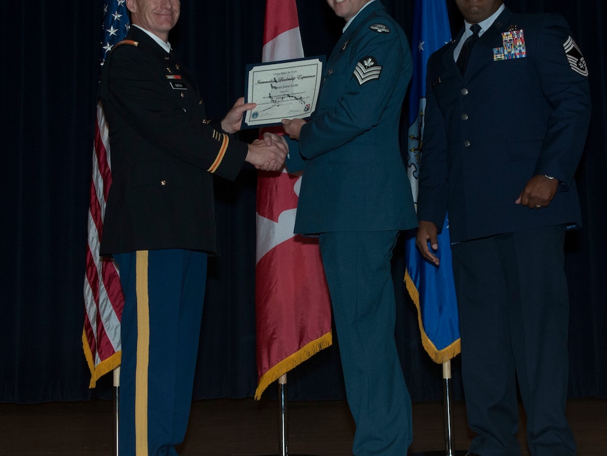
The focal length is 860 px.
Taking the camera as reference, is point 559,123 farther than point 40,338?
No

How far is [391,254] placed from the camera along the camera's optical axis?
263 cm

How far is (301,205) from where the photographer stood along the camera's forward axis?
2.69m

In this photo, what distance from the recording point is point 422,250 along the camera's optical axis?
10.1 ft

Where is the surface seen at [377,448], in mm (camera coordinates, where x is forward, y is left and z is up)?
(2545, -216, -647)

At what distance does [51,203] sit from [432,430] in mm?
2696

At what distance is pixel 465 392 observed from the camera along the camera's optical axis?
2891mm

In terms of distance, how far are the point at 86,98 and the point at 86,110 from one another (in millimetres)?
76

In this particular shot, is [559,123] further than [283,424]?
No

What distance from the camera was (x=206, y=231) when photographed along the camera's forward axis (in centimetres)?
278

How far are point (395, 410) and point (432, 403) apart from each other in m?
2.56

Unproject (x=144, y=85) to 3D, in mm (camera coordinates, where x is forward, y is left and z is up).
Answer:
(2732, 511, 457)

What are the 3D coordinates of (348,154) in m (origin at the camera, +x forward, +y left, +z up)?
(2.59, -0.14, 0.22)

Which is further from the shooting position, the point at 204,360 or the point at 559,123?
the point at 204,360

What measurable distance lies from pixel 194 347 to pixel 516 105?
1.32 m

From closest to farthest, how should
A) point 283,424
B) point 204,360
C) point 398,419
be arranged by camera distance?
point 398,419
point 283,424
point 204,360

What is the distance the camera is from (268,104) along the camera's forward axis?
2893 mm

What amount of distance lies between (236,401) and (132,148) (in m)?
2.87

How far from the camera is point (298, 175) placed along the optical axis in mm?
3478

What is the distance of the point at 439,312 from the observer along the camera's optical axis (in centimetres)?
343

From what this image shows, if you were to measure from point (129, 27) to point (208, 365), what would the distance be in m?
2.70

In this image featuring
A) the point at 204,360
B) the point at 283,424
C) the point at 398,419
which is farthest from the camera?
the point at 204,360

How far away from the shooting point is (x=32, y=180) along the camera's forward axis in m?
5.28
